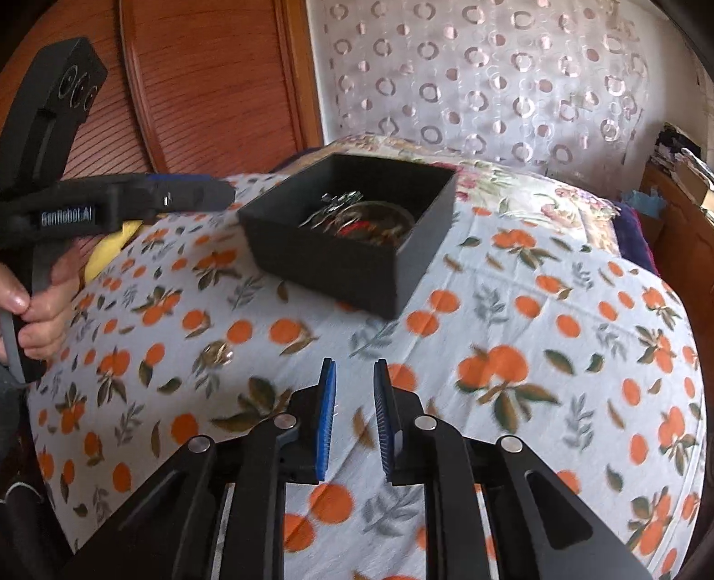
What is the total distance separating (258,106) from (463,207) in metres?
1.063

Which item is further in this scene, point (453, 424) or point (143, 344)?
point (143, 344)

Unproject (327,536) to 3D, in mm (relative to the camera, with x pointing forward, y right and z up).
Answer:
(88, -13, -110)

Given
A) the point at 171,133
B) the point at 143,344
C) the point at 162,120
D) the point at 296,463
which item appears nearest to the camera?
the point at 296,463

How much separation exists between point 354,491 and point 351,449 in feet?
0.071

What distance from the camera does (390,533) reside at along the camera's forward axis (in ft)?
0.289

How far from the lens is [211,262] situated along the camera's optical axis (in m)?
0.242

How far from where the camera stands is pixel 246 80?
0.809 metres

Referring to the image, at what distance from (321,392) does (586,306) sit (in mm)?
204

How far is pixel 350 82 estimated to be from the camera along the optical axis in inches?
66.74

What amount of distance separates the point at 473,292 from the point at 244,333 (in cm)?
16.0

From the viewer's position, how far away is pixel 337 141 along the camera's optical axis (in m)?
1.276

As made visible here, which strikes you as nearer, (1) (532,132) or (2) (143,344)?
(2) (143,344)

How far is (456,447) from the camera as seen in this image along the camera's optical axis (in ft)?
0.216

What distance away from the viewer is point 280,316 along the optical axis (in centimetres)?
18.6

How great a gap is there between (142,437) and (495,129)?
2083 millimetres

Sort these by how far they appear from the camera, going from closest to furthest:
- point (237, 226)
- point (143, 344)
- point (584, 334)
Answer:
1. point (584, 334)
2. point (143, 344)
3. point (237, 226)

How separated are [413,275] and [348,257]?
0.044 m

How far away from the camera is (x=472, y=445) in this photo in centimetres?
7.0

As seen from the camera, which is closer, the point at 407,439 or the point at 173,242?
the point at 407,439

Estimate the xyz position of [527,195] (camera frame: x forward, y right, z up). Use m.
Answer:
(0.840, 0.616, 0.346)

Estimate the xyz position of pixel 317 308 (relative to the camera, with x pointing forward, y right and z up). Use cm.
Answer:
(18.9, -2.7, -1.2)

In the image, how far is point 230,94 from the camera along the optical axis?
779 millimetres
